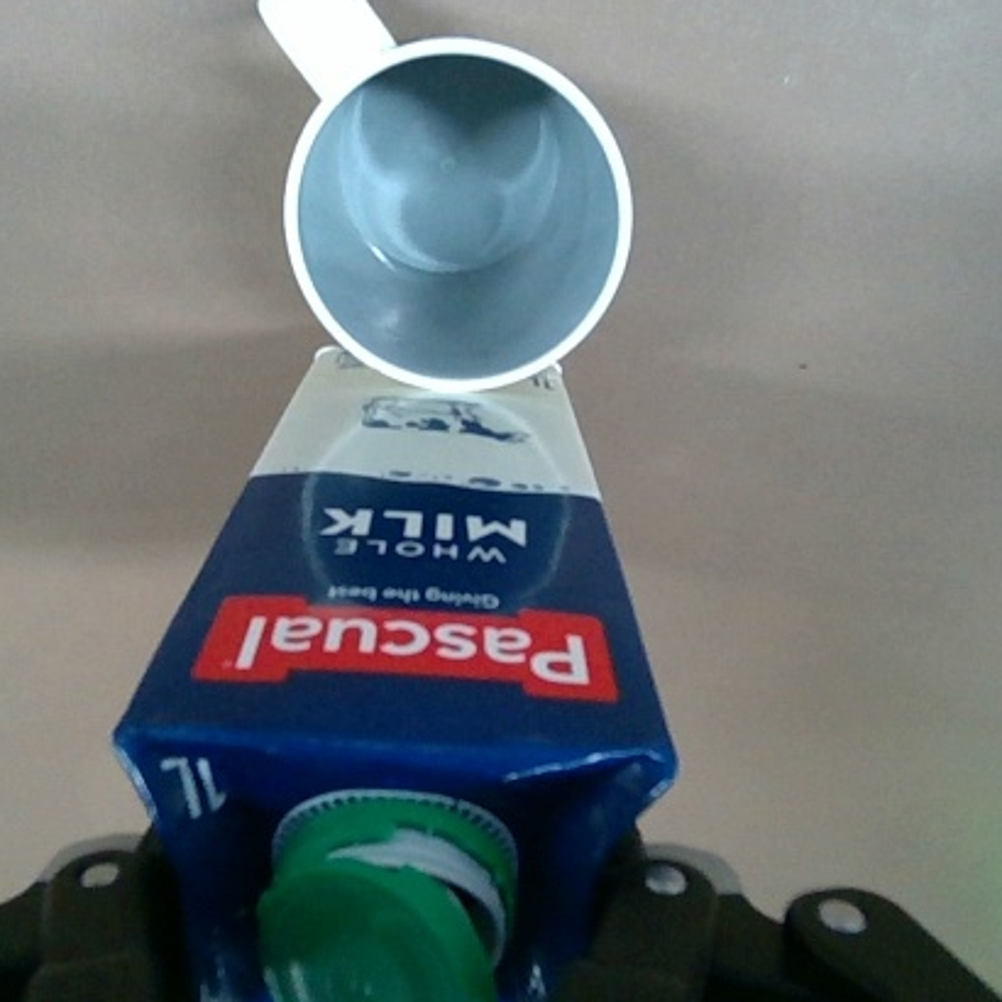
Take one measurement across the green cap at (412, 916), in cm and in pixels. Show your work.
Actual size ~ 2.9 cm
Edges: (257, 916), (511, 916)
Size in pixels = 511 - 257 = 254 px
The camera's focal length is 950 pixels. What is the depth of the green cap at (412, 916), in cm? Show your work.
Depth = focal length * actual size / size in pixels = 950 * 2.9 / 254 = 10.8 cm
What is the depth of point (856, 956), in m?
0.099
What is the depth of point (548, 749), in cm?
10.9
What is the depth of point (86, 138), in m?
0.299
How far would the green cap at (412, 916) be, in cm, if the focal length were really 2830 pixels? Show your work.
Depth = focal length * actual size / size in pixels = 2830 * 2.9 / 254 = 32.3 cm
